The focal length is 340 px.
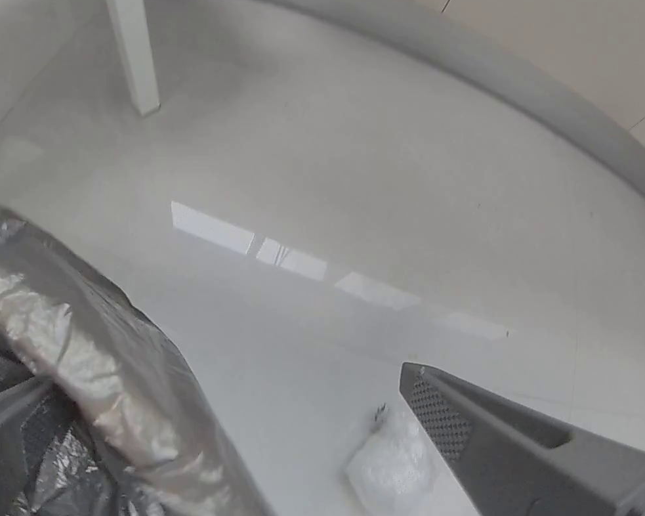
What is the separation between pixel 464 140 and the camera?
1.547 ft

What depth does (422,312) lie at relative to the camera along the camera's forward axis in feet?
1.206

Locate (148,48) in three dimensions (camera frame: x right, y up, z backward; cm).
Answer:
(-15.7, 19.7, -25.2)

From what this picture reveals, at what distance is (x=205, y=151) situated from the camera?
33.8 centimetres

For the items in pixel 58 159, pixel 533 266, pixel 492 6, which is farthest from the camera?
pixel 533 266

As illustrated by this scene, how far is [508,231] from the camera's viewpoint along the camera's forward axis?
445 mm

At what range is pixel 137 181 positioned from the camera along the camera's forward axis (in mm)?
304

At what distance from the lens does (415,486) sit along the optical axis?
0.263 m

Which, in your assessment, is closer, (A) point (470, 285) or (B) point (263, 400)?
(B) point (263, 400)

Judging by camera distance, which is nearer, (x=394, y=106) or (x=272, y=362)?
(x=272, y=362)

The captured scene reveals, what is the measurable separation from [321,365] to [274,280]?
0.091 metres

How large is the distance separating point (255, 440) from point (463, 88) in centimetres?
56.9

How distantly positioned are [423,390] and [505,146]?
520mm

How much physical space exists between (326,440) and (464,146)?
40.9 cm

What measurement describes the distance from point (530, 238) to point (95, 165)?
555 mm

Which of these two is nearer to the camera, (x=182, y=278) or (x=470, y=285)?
(x=182, y=278)

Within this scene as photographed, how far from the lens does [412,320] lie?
36.2 cm

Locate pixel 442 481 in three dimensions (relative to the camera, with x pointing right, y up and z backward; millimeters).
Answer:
(132, -229, -327)

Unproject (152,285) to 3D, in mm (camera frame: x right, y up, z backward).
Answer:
(-152, -29, -284)

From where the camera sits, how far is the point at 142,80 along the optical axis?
0.280m

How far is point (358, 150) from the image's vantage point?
0.404 meters

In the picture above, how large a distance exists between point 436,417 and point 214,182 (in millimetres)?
304

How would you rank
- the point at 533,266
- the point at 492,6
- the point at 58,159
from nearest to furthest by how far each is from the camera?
1. the point at 58,159
2. the point at 492,6
3. the point at 533,266
